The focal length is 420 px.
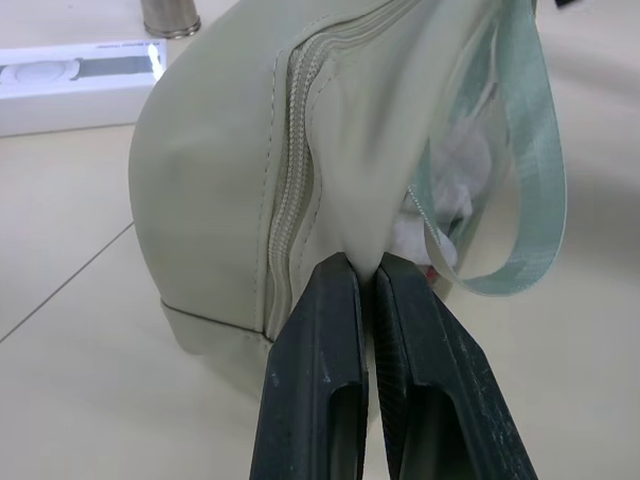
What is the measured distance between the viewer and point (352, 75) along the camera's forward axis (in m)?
0.103

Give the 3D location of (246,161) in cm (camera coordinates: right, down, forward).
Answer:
(-1.9, -2.1, 11.0)

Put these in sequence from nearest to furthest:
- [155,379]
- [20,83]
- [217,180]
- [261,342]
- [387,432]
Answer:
[387,432]
[217,180]
[261,342]
[155,379]
[20,83]

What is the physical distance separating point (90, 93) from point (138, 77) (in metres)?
0.038

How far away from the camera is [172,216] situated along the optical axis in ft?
0.414

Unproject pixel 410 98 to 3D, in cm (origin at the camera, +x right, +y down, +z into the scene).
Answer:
(2.2, -3.4, 9.9)

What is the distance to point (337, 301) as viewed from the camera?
0.072m

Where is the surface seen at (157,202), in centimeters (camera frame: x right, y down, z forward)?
(-4.9, -1.1, 12.5)

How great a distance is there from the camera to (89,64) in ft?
1.113

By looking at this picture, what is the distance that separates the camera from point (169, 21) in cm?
42.4

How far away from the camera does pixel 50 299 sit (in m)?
0.238

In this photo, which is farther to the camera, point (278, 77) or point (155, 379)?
point (155, 379)

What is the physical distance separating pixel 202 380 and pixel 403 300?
166 millimetres

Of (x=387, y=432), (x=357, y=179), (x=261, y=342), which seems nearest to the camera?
(x=387, y=432)

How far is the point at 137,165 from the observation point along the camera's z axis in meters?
0.122

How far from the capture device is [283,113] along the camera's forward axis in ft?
0.341

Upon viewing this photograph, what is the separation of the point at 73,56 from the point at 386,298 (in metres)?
0.383

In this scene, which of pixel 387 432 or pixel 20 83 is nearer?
pixel 387 432

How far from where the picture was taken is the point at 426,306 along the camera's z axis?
72mm

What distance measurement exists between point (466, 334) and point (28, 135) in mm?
378

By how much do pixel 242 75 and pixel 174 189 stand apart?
0.037 m

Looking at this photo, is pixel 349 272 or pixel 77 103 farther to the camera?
pixel 77 103

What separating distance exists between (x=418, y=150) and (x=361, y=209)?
0.063 ft
